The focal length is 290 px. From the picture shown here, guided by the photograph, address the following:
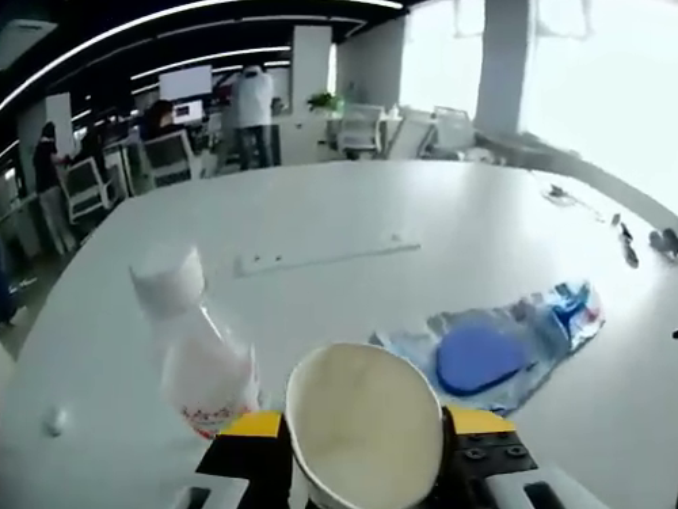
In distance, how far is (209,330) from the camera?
0.117m

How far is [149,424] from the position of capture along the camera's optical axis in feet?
0.633

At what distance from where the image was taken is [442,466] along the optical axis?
0.239 feet

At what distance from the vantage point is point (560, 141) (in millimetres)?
1795

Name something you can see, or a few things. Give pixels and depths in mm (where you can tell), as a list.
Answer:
- water bottle (197, 348)
- blue disc (486, 354): 256 mm
- cup (364, 429): 96 mm
- desk (343, 212): 584 mm

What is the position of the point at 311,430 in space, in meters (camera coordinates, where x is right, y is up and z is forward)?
(-0.011, -0.066, 0.094)

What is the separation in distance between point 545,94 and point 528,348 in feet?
8.909

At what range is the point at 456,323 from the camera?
29.5 centimetres

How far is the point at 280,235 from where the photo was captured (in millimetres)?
502

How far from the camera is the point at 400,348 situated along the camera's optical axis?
264mm

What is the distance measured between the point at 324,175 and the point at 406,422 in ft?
2.584

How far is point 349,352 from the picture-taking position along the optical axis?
119mm

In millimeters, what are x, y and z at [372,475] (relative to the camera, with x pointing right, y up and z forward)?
(11, -78, 80)

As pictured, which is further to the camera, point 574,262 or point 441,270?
point 574,262

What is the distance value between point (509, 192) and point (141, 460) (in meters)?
1.045

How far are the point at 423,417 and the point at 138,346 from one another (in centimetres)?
33.5

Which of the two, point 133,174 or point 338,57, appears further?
point 338,57

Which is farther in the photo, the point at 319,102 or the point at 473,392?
the point at 319,102
